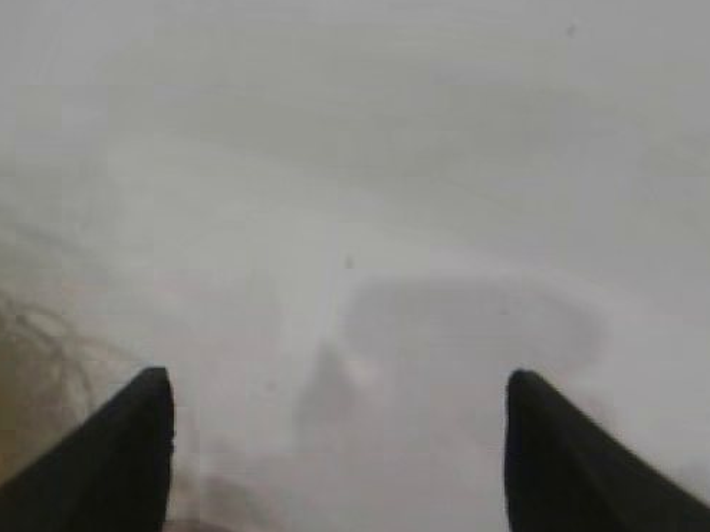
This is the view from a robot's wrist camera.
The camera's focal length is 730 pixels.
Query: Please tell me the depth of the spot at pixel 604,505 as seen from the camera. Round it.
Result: 8 cm
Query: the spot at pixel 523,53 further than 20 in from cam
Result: nope
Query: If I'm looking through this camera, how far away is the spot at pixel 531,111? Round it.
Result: 29 cm
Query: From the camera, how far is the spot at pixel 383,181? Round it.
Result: 29 cm
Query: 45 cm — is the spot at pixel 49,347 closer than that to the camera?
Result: yep
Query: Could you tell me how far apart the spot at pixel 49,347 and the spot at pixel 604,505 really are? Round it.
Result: 25 cm
